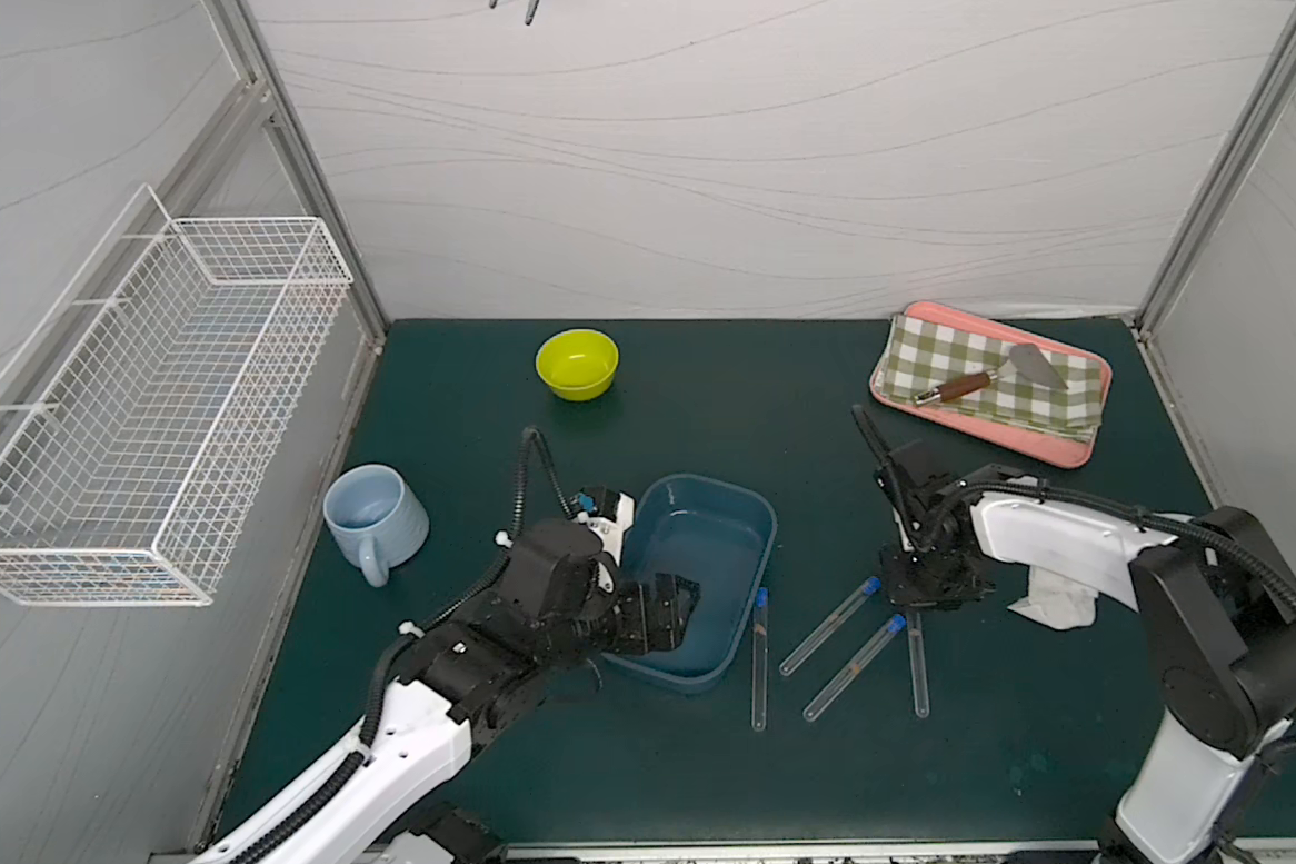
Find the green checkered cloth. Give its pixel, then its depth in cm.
(915, 357), 119.0 cm
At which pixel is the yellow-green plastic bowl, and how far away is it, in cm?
(575, 364), 114.6 cm
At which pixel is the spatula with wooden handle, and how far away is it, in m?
(1024, 361), 1.181 m
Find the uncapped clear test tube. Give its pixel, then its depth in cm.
(758, 628), 91.7 cm
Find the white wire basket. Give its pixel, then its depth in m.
(121, 442), 0.700 m
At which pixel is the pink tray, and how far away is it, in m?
(1076, 454), 1.073 m
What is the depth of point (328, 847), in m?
0.46
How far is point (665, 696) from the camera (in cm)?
87.0
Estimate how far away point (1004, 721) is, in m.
0.87
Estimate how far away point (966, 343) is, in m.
1.20
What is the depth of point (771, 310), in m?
1.22
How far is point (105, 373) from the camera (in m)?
0.69
